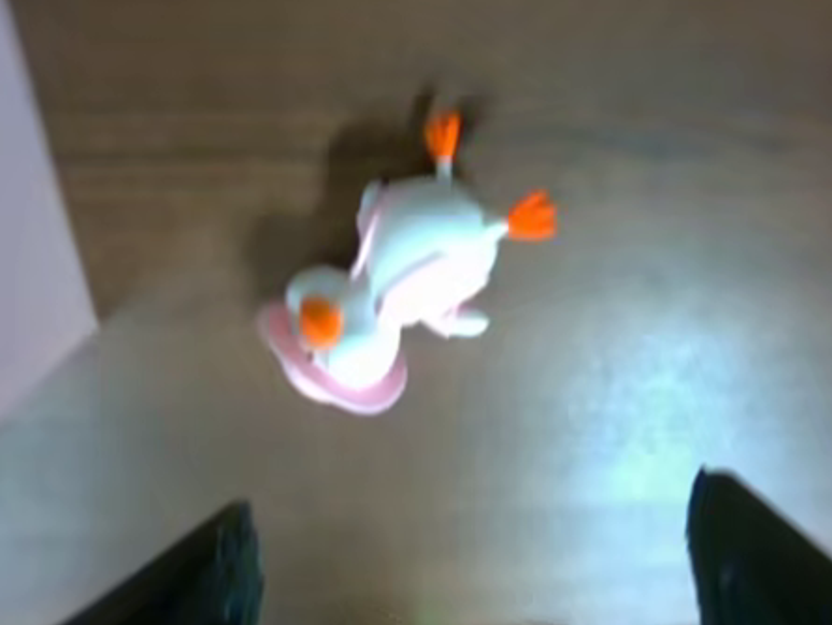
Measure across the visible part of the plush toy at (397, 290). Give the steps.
Actual size ≈ 10.3 cm
Opposite edges: (306, 393), (476, 202)
Size in pixels = √((476 − 306)² + (393 − 202)²) = 256 px
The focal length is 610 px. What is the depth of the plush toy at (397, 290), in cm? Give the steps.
Depth = focal length × actual size / size in pixels = 610 × 10.3 / 256 = 24.5 cm
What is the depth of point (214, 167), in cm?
25.7
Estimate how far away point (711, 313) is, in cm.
29.6
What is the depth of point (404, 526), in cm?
33.7
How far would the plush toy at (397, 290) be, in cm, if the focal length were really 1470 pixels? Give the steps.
Depth = focal length × actual size / size in pixels = 1470 × 10.3 / 256 = 59.1 cm
